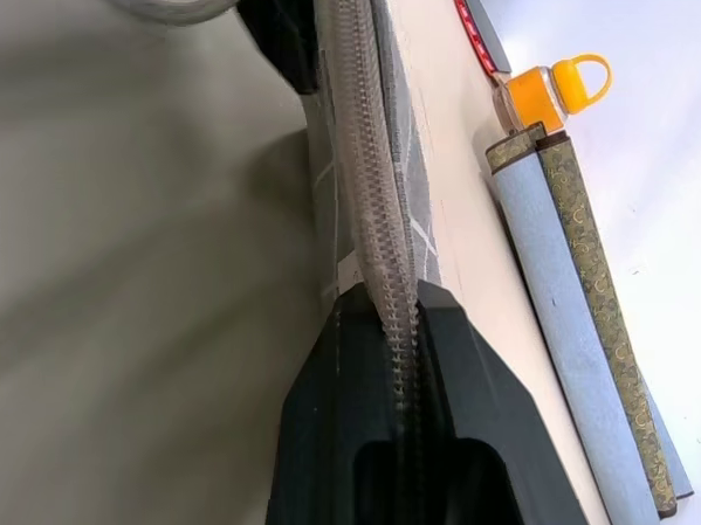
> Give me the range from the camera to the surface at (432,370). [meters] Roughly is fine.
Roughly 0.06 meters.
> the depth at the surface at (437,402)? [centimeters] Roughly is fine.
6 centimeters, roughly.
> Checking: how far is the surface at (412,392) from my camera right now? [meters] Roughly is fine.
The camera is 0.07 meters from the surface at (412,392).
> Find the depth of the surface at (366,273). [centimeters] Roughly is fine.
Approximately 7 centimeters.
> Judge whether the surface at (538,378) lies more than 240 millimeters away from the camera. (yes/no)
yes
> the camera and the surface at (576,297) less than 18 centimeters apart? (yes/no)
no
